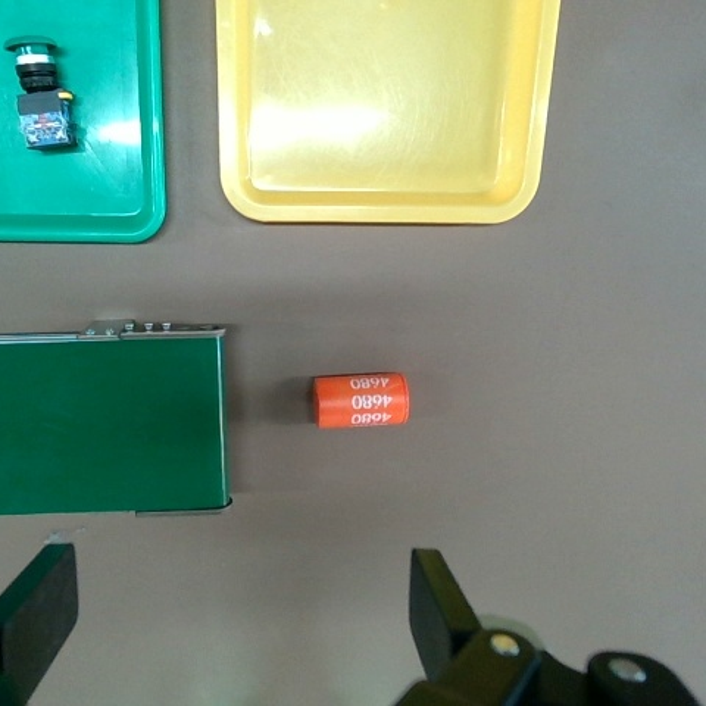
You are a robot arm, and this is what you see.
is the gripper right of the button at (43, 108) Yes.
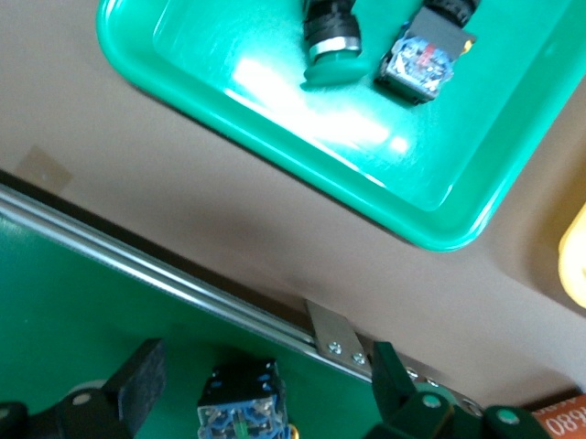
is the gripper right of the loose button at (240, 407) Yes.
